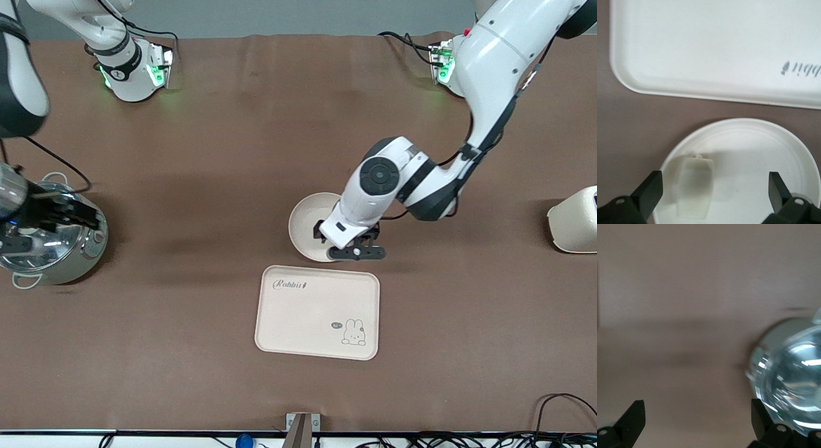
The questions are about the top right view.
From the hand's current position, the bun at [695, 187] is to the left.
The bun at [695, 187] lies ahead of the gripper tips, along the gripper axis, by 0.045m.
